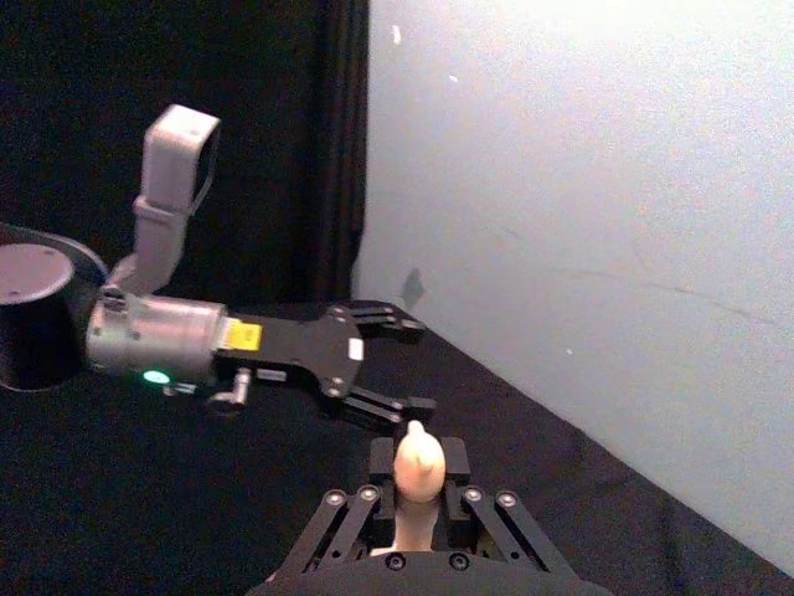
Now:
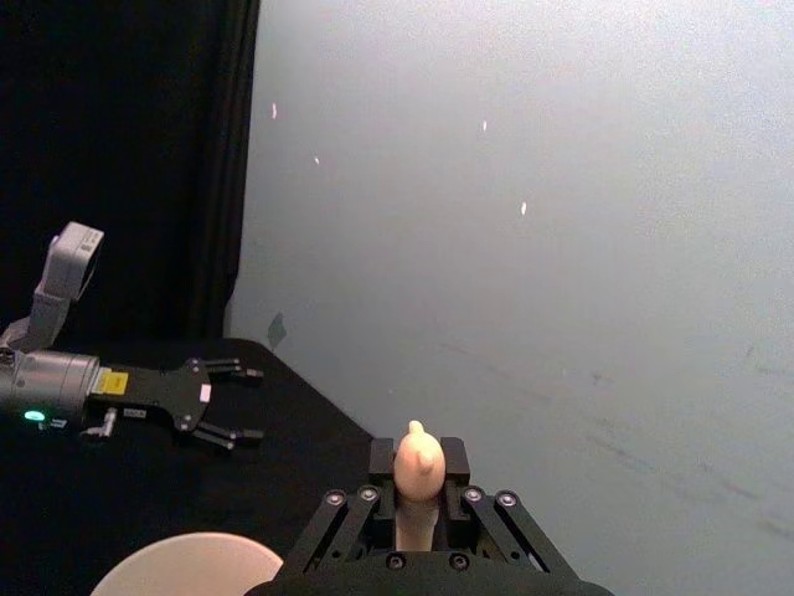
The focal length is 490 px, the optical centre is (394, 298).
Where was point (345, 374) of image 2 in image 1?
[503, 333]
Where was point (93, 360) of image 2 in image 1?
[218, 309]
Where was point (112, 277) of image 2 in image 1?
[237, 240]
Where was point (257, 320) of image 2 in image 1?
[389, 279]
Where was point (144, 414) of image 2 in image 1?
[283, 376]
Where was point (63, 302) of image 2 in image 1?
[175, 219]
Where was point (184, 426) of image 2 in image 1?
[334, 391]
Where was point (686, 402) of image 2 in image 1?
out of view
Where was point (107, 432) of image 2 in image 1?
[240, 398]
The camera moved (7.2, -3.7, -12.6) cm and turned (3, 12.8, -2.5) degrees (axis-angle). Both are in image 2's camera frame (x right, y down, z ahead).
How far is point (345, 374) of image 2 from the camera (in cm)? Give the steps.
In image 1: (503, 333)
Lens distortion: small
With the camera's turn undone = (503, 333) rotated by (-3, -12.8, 2.5) degrees = (390, 360)
Shift in x = 390 - 345 = 45 px
Pixels from centre = 390 - 394 = -4 px
Depth = (focal length * move right - pixels from centre * move ahead) / shift = (490 * 7.2 - (-4) * (-12.6)) / 45 = (3528 - 50.4) / 45 = 3477.6 / 45 = 77.3 cm
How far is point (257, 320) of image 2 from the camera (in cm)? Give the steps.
In image 1: (389, 279)
Lens distortion: small
With the camera's turn undone = (389, 279) rotated by (-3, -12.8, 2.5) degrees = (278, 302)
Shift in x = 278 - 257 = 21 px
Pixels from centre = 278 - 394 = -116 px
Depth = (focal length * move right - pixels from centre * move ahead) / shift = (490 * 7.2 - (-116) * (-12.6)) / 21 = (3528 - 1461.6) / 21 = 2066.4 / 21 = 98.4 cm
